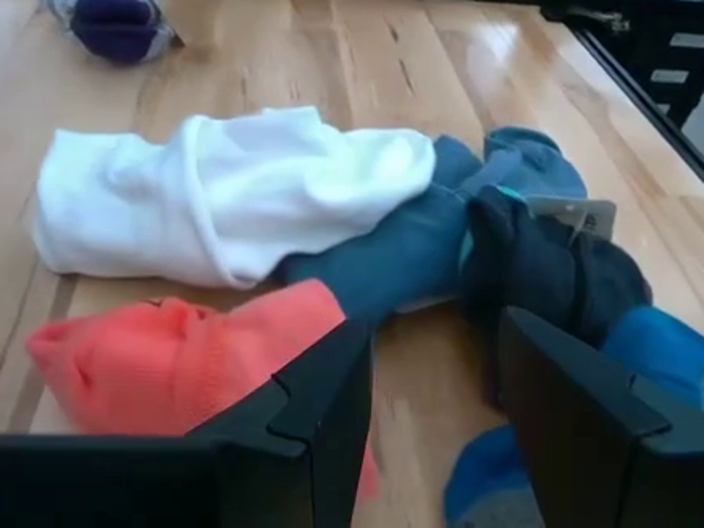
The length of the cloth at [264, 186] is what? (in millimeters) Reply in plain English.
I'd guess 157 millimeters.
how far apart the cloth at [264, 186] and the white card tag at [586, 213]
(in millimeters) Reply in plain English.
It's about 132 millimeters.
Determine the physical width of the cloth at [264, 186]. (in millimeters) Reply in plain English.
My estimate is 72 millimeters.
